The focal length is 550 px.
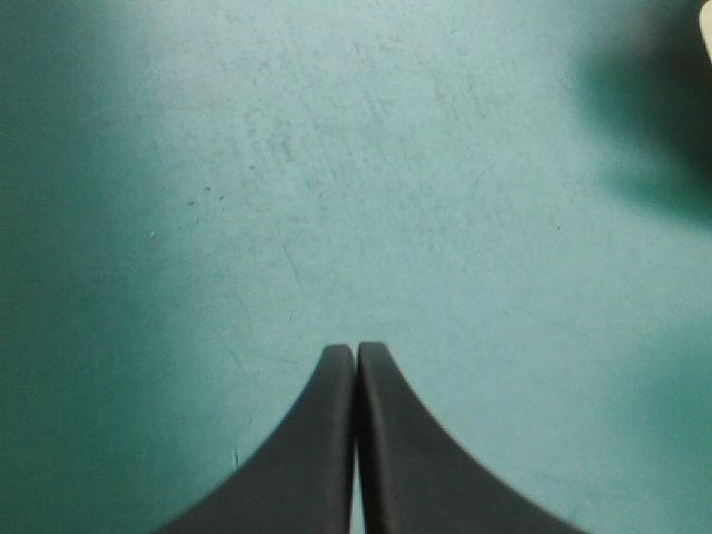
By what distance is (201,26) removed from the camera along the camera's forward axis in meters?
0.391

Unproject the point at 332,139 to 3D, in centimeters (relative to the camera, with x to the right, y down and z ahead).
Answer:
(-1.2, -6.3, 34.4)

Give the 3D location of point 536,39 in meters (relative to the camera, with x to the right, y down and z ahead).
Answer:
(0.144, -0.156, 0.432)

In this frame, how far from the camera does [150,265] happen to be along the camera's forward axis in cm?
27.8

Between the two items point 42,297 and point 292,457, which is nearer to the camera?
point 292,457

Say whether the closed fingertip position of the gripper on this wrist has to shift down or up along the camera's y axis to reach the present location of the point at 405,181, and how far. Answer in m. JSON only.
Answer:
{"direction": "up", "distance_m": 0.066}

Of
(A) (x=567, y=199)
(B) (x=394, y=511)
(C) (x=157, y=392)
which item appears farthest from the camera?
(A) (x=567, y=199)

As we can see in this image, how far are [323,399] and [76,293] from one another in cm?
21.5

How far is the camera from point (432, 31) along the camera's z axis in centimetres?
42.2

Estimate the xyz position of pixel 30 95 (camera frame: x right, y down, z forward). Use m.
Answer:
(-0.192, -0.087, 0.333)

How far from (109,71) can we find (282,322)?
0.209 meters

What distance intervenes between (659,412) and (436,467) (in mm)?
242

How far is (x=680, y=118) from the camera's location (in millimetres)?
398

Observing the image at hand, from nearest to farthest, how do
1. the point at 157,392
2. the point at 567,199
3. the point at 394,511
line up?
the point at 394,511 < the point at 157,392 < the point at 567,199

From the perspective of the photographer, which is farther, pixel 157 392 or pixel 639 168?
pixel 639 168

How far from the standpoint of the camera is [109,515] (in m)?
0.213

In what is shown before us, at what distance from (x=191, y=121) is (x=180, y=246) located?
0.092 m

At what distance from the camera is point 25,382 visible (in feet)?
0.780

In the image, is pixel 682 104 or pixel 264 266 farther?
pixel 682 104

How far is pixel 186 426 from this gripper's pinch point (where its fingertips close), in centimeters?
14.4

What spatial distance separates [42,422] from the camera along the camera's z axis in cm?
23.0

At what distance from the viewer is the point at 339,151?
339 mm

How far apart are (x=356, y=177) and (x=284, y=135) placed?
0.178 feet

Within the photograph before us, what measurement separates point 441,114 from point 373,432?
31.2 cm

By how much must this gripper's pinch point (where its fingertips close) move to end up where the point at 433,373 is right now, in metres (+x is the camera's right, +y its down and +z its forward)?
(0.037, 0.032, 0.142)

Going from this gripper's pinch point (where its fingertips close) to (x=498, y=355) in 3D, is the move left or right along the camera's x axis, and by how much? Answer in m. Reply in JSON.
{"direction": "right", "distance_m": 0.071}

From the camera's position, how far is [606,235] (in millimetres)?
326
